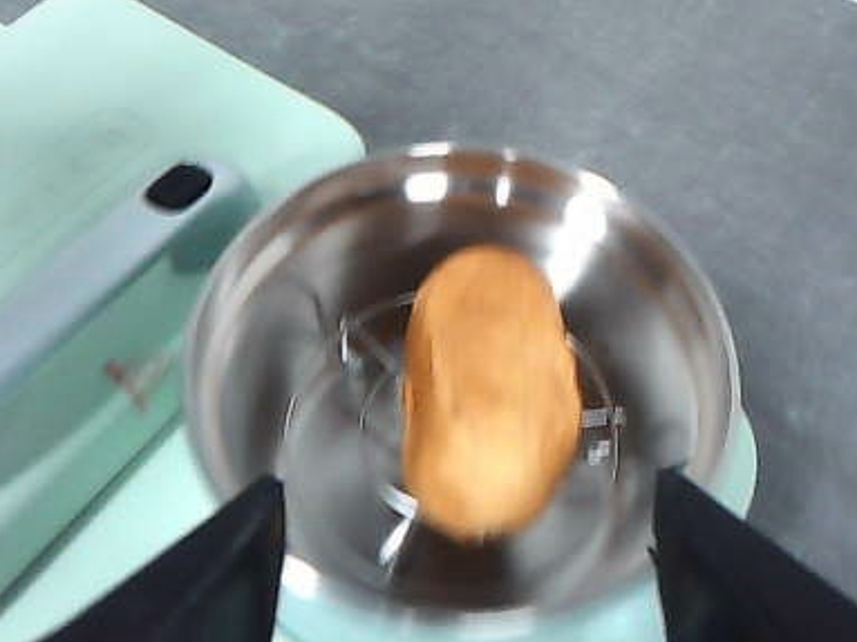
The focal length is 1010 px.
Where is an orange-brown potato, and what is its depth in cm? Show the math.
Pixel: (488, 381)
Opposite edges: (492, 247), (492, 535)
Size in the image = 535 - 247 = 288 px
Actual size: about 8.7 cm
Depth = focal length * actual size / size in the image = 1010 * 8.7 / 288 = 30.5 cm
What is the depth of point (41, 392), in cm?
31.5
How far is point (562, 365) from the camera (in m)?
0.292
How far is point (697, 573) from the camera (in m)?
0.101
